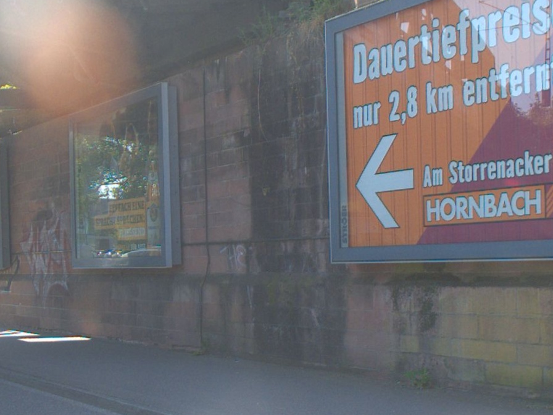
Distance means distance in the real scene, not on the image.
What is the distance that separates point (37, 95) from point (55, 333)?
4.89 meters

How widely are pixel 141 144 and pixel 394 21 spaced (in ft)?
21.4

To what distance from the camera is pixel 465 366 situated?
1058cm

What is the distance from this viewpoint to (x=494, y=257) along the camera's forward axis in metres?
9.91

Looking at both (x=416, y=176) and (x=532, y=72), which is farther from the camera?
(x=416, y=176)

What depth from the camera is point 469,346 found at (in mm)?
10546

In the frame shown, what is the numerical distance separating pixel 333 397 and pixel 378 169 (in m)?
2.52

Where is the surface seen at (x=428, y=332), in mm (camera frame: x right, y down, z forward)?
(1681, 1323, 11087)

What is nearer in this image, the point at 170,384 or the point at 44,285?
the point at 170,384

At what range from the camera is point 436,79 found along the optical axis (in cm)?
1072

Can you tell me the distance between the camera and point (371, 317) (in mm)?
11899

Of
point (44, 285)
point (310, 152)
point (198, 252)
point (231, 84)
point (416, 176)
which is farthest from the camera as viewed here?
point (44, 285)

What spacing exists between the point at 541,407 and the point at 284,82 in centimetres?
574

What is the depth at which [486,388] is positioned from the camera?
1033cm

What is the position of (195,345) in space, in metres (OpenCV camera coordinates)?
(-1.26, 2.06, 15.51)

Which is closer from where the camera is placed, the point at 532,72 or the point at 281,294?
the point at 532,72

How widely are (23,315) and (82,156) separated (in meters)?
5.10

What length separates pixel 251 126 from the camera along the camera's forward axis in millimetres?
14312

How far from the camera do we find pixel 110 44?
18.4 meters

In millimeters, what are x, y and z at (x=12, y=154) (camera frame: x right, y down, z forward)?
(-6079, -1176, 22783)

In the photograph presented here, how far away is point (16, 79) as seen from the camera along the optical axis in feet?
65.8

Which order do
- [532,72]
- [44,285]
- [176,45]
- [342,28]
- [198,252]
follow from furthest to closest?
[44,285] → [176,45] → [198,252] → [342,28] → [532,72]

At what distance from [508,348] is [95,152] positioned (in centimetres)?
1017
